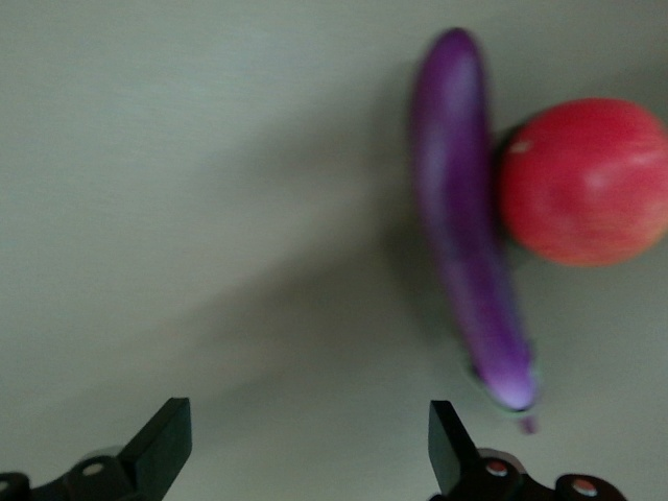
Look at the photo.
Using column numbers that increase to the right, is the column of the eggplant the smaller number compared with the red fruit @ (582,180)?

yes

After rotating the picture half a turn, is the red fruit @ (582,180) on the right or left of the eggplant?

left

